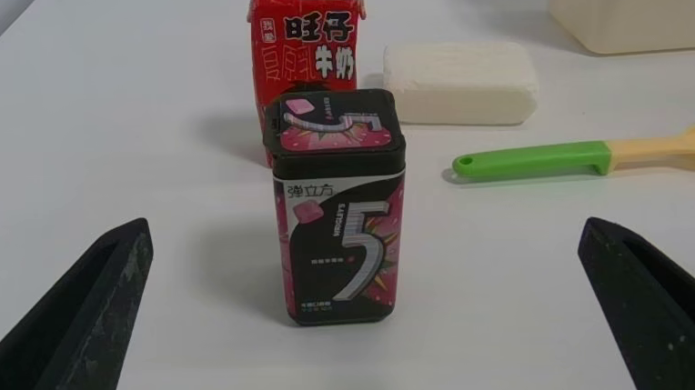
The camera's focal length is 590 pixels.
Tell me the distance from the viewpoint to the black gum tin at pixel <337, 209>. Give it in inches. 7
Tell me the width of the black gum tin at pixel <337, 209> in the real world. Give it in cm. 4
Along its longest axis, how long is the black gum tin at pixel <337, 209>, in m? 0.08
